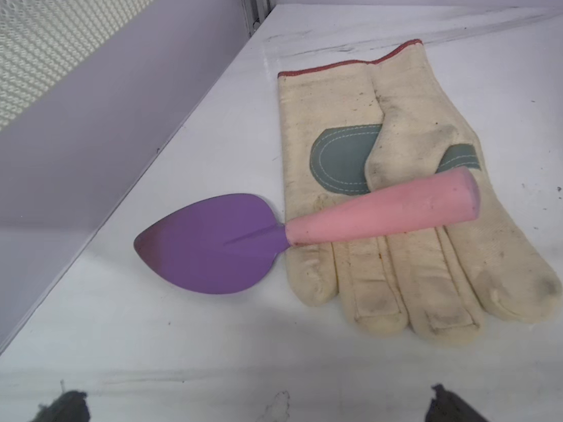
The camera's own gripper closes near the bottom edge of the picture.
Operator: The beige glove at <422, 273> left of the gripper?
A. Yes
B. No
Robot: B. No
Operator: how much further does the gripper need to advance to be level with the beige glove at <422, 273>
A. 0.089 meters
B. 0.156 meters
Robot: A. 0.089 meters
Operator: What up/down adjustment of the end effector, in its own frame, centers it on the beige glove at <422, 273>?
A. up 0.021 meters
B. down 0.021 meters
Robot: B. down 0.021 meters
